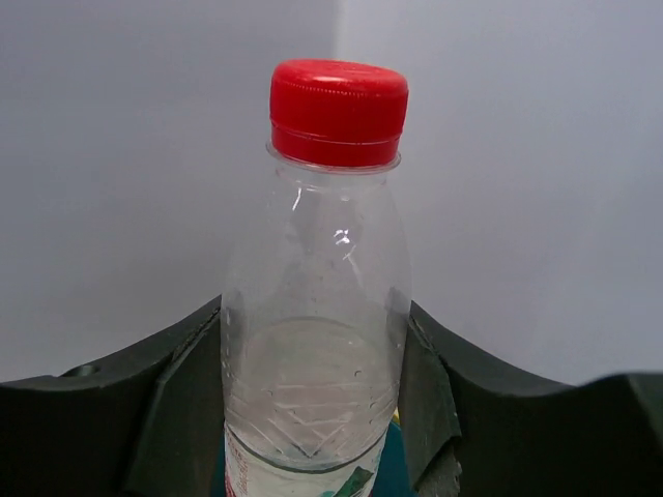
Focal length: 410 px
how far the red-capped bottle at (332,258) from the surface at (571,213)
Answer in m. Leave out the unit. 0.218
